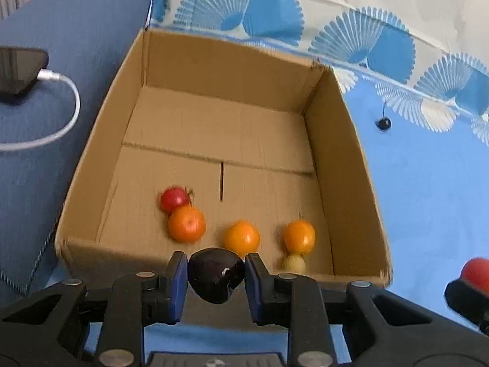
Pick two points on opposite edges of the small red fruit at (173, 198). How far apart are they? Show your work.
Real size ≈ 3.5 cm
Opposite edges: (159, 206), (187, 191)
Size in the image = √((187 − 159)² + (206 − 191)²) = 32 px
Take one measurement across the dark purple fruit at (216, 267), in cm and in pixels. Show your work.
Real size ≈ 2.4 cm
Opposite edges: (196, 294), (230, 251)
Size in the image = √((230 − 196)² + (294 − 251)²) = 55 px
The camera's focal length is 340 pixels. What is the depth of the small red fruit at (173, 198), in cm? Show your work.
Depth = focal length × real size / size in the image = 340 × 3.5 / 32 = 37.2 cm
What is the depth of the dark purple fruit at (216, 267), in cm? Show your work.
Depth = focal length × real size / size in the image = 340 × 2.4 / 55 = 14.8 cm
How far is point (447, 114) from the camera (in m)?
0.691
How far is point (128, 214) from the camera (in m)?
0.365
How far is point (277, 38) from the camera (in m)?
0.669
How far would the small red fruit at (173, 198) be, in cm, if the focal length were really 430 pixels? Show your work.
Depth = focal length × real size / size in the image = 430 × 3.5 / 32 = 47.0 cm
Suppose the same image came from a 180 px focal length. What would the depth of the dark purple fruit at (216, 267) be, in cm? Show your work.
Depth = focal length × real size / size in the image = 180 × 2.4 / 55 = 7.9 cm
